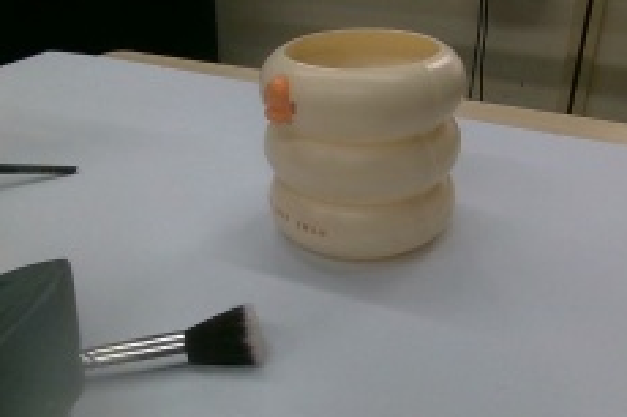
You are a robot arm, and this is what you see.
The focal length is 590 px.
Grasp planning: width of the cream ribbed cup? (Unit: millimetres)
95 mm
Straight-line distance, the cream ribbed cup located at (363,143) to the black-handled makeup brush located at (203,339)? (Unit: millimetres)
111 mm
